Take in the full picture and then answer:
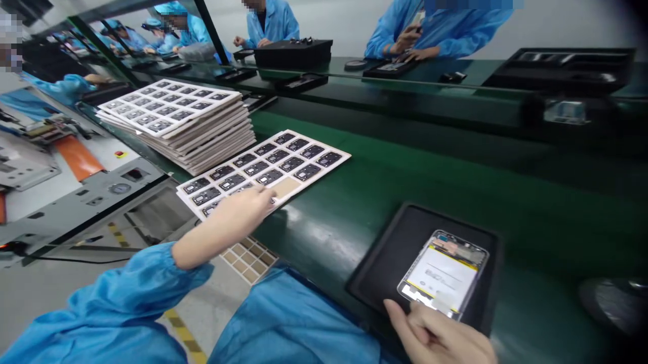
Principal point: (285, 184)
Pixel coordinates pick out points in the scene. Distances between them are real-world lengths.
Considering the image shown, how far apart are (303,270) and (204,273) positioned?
16.5 centimetres

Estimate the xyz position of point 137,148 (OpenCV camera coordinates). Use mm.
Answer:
(-576, -189, 637)

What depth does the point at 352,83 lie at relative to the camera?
822 mm

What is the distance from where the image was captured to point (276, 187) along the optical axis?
0.40 m

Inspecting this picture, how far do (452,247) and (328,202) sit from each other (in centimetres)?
22.0

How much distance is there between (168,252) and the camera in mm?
213

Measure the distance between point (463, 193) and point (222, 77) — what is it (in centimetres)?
136.0

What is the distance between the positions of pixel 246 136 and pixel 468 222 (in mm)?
591

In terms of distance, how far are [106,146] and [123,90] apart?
513mm

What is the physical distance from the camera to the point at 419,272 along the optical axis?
0.26 meters

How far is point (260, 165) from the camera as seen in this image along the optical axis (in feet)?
1.52

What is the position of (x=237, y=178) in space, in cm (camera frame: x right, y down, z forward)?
(-12.7, -2.2, 44.5)

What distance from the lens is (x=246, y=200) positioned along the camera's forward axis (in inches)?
10.07

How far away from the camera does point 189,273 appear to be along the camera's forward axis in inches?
8.50

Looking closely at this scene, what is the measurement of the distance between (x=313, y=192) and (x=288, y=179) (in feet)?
0.25

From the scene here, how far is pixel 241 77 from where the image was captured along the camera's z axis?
1044 mm

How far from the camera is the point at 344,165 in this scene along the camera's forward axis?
42.6 cm

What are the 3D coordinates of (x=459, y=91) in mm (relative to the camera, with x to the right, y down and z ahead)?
(695, -491, 647)
